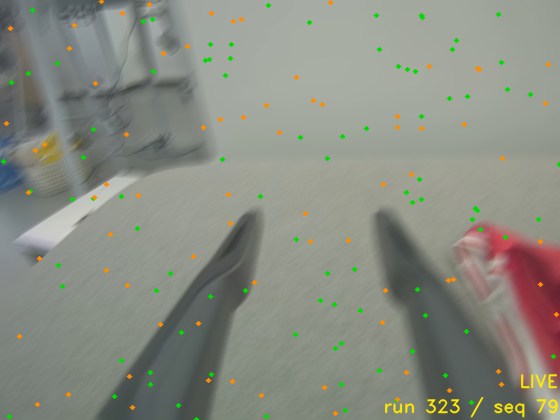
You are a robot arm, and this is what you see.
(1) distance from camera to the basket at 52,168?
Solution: 1301 mm
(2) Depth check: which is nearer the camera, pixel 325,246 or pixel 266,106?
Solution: pixel 325,246
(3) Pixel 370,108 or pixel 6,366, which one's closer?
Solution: pixel 6,366
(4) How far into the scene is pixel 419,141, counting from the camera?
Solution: 642 mm
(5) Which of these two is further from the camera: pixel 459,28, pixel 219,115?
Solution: pixel 219,115
